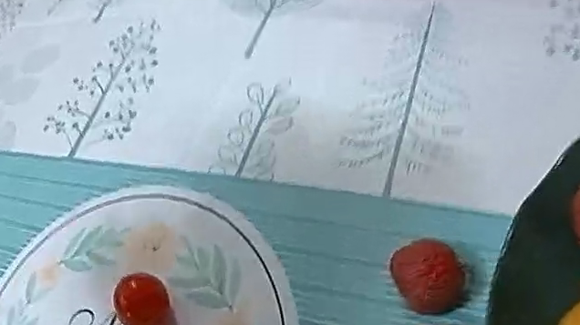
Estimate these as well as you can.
### Would shoving the dark red fruit at (428, 277) leftward bring it closer to the middle of the picture?
yes

### Suppose the picture is spun 180°: on which side of the dark red fruit at (428, 277) does the small red tomato at (141, 301) land, left or right?
right

### On a centred gripper, which side is a bumper pad against the small red tomato at (141, 301) least needed, right or left?
right

